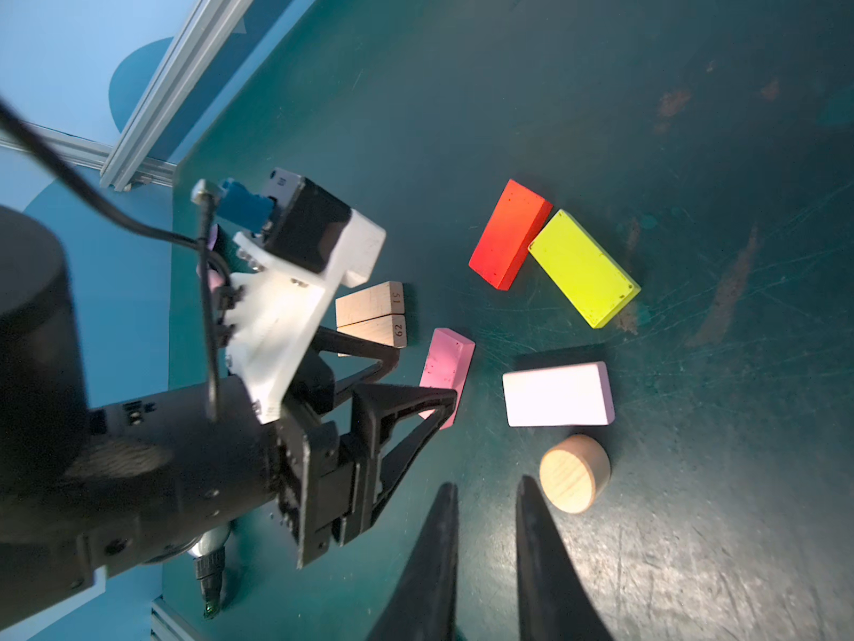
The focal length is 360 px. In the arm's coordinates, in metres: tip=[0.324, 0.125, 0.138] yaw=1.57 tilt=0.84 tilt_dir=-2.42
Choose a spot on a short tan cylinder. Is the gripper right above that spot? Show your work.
Short tan cylinder: pixel (576, 463)
Where the gripper would land: (602, 422)
Error right in the picture ≈ -0.010 m
Error up in the picture ≈ -0.017 m
Picture right, in the arm's axes = (cos(yaw), sin(yaw)) = (cos(1.57), sin(1.57)) = (0.001, 1.000)
Picture up, in the arm's axes = (-sin(yaw), cos(yaw)) = (-1.000, 0.001)
Move = error right × picture right + error up × picture up = -0.010 × (0.001, 1.000) + (-0.017) × (-1.000, 0.001) = (0.017, -0.010) m
Target = tip + move = (0.324, 0.125) + (0.017, -0.010) = (0.341, 0.115) m
Distance to move = √(0.017² + (-0.010)²) = 0.01972 m
Lined up (within 0.02 m)? 0.01972 < 0.02, so yes
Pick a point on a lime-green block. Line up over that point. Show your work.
Lime-green block: pixel (579, 265)
Where the gripper would land: (602, 422)
Error right in the picture ≈ -0.009 m
Error up in the picture ≈ 0.077 m
Picture right, in the arm's axes = (cos(yaw), sin(yaw)) = (cos(1.57), sin(1.57)) = (0.001, 1.000)
Picture up, in the arm's axes = (-sin(yaw), cos(yaw)) = (-1.000, 0.001)
Move = error right × picture right + error up × picture up = -0.009 × (0.001, 1.000) + 0.077 × (-1.000, 0.001) = (-0.077, -0.009) m
Target = tip + move = (0.324, 0.125) + (-0.077, -0.009) = (0.247, 0.116) m
Distance to move = √((-0.077)² + (-0.009)²) = 0.078 m
Already lined up (within 0.02 m)? 0.078 ≥ 0.02, so no
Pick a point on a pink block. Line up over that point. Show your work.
Pink block: pixel (451, 350)
Where the gripper would land: (602, 422)
Error right in the picture ≈ -0.102 m
Error up in the picture ≈ 0.033 m
Picture right, in the arm's axes = (cos(yaw), sin(yaw)) = (cos(1.57), sin(1.57)) = (0.001, 1.000)
Picture up, in the arm's axes = (-sin(yaw), cos(yaw)) = (-1.000, 0.001)
Move = error right × picture right + error up × picture up = -0.102 × (0.001, 1.000) + 0.033 × (-1.000, 0.001) = (-0.033, -0.102) m
Target = tip + move = (0.324, 0.125) + (-0.033, -0.102) = (0.291, 0.023) m
Distance to move = √((-0.033)² + (-0.102)²) = 0.107 m
Already lined up (within 0.02 m)? 0.107 ≥ 0.02, so no
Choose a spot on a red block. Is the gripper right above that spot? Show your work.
Red block: pixel (522, 208)
Where the gripper would land: (602, 422)
Error right in the picture ≈ -0.043 m
Error up in the picture ≈ 0.115 m
Picture right, in the arm's axes = (cos(yaw), sin(yaw)) = (cos(1.57), sin(1.57)) = (0.001, 1.000)
Picture up, in the arm's axes = (-sin(yaw), cos(yaw)) = (-1.000, 0.001)
Move = error right × picture right + error up × picture up = -0.043 × (0.001, 1.000) + 0.115 × (-1.000, 0.001) = (-0.115, -0.043) m
Target = tip + move = (0.324, 0.125) + (-0.115, -0.043) = (0.209, 0.082) m
Distance to move = √((-0.115)² + (-0.043)²) = 0.123 m
Lined up (within 0.02 m)? 0.123 ≥ 0.02, so no
